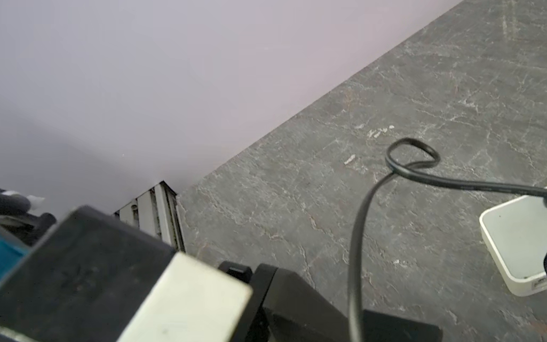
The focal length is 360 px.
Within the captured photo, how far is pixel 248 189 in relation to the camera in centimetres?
51.5

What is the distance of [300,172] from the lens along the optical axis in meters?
0.48

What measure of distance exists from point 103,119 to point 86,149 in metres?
0.05

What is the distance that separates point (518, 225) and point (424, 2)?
49.1 cm

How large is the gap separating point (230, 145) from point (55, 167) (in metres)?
0.23

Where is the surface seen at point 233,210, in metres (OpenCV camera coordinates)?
(-0.046, 0.048, 0.499)

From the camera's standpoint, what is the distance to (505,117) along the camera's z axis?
36.3 centimetres

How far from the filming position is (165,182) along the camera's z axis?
0.63m

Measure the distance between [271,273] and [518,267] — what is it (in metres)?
0.20

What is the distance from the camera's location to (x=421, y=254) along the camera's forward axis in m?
0.31

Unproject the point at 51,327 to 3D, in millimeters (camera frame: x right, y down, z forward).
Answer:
(-42, 29, 83)

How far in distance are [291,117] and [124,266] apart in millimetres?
506

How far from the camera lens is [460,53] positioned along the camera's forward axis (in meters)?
0.48

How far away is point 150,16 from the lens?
20.63 inches

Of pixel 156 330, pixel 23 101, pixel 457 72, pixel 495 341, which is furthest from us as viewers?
pixel 23 101

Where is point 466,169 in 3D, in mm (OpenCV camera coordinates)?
(203, -2, 345)

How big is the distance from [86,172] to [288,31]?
0.35 m

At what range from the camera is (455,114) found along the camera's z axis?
0.41 metres

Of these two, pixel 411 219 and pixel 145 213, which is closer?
pixel 411 219

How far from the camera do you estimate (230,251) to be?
0.45 meters

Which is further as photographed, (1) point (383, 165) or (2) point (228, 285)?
(1) point (383, 165)

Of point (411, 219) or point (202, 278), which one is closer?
point (202, 278)

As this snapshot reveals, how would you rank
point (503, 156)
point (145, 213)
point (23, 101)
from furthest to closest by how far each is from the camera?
point (145, 213) → point (23, 101) → point (503, 156)
